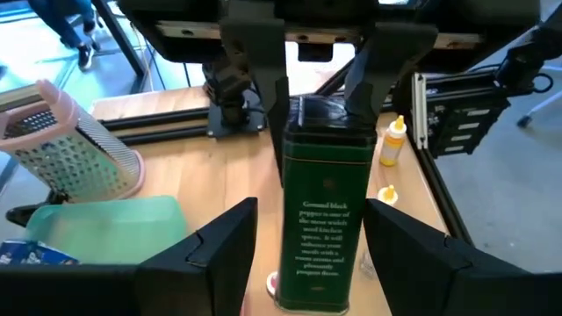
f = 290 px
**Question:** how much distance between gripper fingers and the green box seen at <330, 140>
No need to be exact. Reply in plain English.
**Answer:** The distance separating the green box seen at <330, 140> from the fingertips is 0.03 meters.

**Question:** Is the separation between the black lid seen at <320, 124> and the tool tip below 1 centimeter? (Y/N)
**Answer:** N

